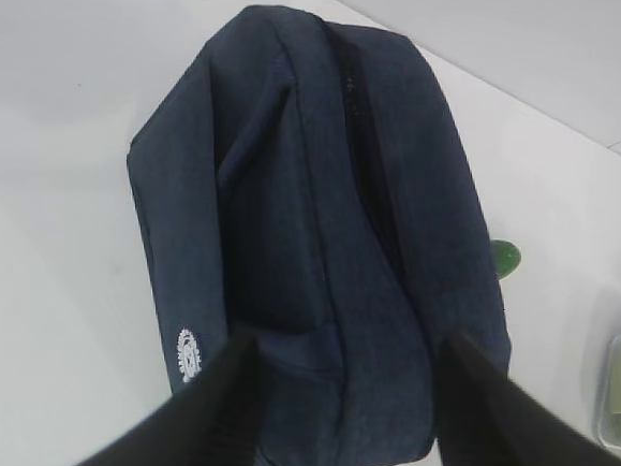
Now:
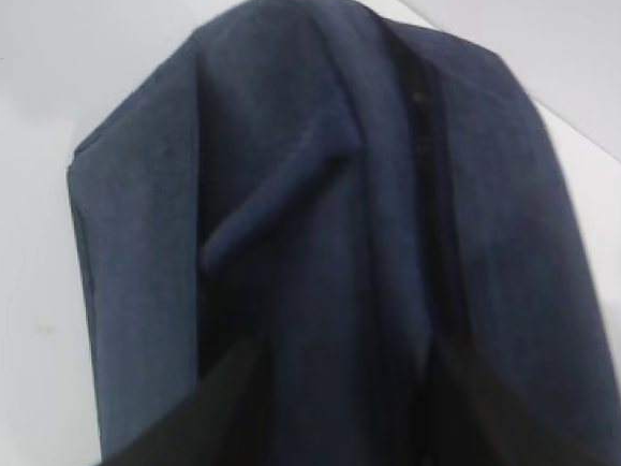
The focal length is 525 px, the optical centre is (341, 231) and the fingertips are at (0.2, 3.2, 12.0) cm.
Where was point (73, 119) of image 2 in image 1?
[126, 123]
